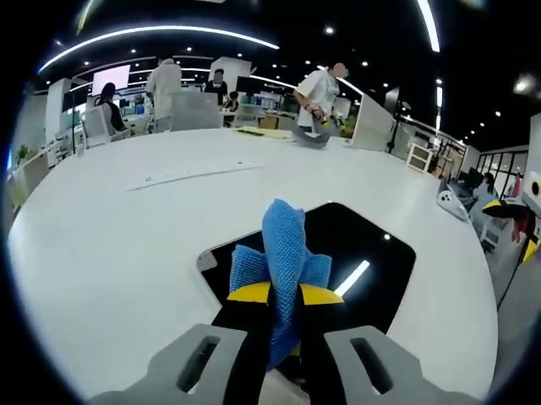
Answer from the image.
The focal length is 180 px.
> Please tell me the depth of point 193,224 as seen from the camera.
approx. 18.4cm
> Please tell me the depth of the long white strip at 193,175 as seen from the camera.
approx. 29.3cm
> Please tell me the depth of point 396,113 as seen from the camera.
approx. 141.6cm
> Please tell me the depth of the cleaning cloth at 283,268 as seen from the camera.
approx. 10.4cm
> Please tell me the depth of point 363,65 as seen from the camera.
approx. 317.5cm
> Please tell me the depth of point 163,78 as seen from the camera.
approx. 119.2cm
